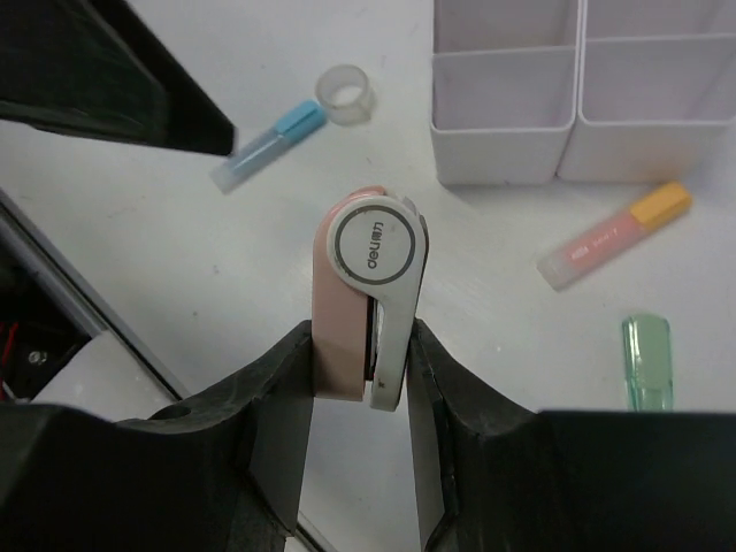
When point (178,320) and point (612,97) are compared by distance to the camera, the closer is point (612,97).
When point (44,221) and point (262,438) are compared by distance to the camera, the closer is point (262,438).
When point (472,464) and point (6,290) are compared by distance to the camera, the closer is point (472,464).
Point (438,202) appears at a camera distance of 36.4 cm.
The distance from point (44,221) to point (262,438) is 47.7 cm.
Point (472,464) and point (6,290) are 46.4 cm apart.
